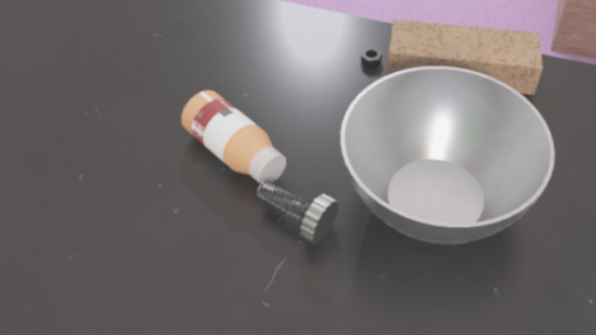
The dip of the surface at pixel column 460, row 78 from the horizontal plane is 83 degrees.
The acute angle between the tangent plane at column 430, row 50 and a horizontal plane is 1 degree.
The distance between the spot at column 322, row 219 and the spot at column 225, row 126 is 12.1 cm.
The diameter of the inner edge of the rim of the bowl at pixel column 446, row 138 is 15.6 cm.
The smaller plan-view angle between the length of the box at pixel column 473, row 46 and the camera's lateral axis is 11 degrees.
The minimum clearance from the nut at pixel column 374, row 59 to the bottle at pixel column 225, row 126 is 14.4 cm.
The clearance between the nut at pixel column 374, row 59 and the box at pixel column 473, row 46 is 0.8 cm.
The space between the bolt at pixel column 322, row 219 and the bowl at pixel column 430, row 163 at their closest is 2.0 cm.
